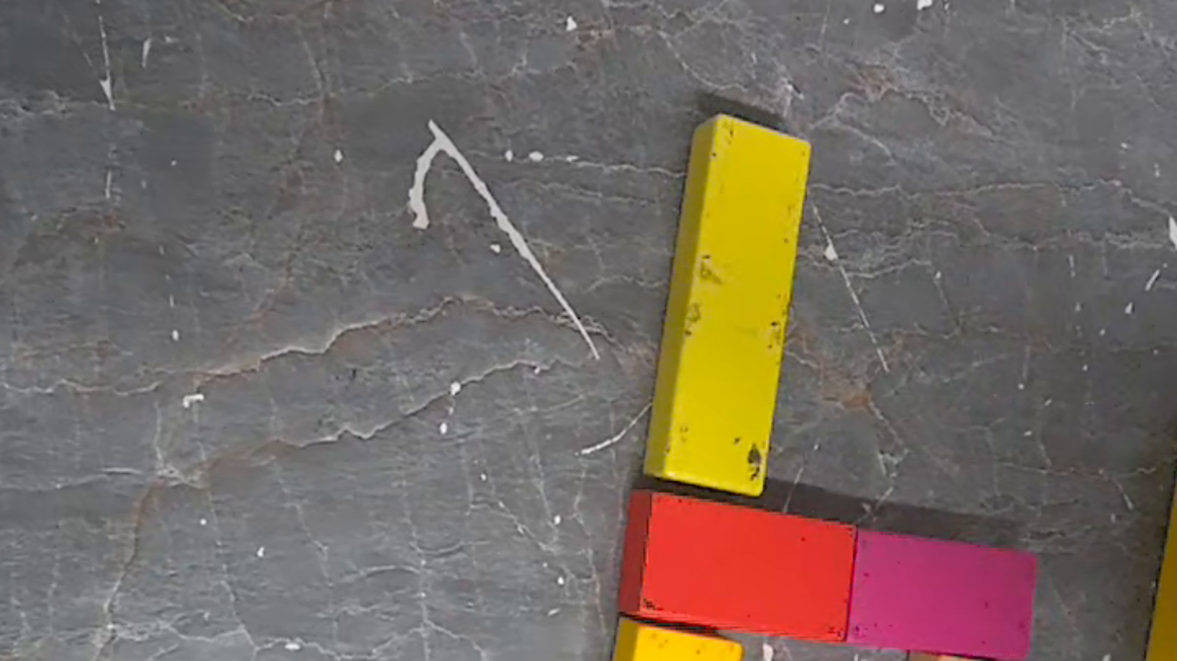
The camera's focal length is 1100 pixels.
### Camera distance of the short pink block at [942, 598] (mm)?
approximately 298 millimeters

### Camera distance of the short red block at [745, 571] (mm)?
approximately 279 millimeters

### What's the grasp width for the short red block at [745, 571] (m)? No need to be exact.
approximately 0.03 meters

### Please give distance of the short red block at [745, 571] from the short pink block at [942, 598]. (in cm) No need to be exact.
approximately 6 centimeters

